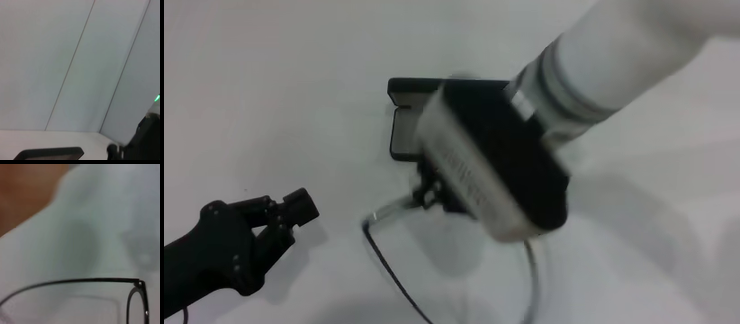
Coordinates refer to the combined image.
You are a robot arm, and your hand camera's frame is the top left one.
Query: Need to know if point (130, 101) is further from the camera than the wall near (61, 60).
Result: Yes
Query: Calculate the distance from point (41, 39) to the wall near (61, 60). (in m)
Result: 0.111 metres or so.
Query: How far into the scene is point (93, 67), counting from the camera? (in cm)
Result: Roughly 83.1 centimetres from the viewpoint.
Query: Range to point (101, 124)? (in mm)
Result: Around 1021 millimetres.
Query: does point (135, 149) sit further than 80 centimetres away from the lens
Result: No
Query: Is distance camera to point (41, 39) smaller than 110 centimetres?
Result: Yes
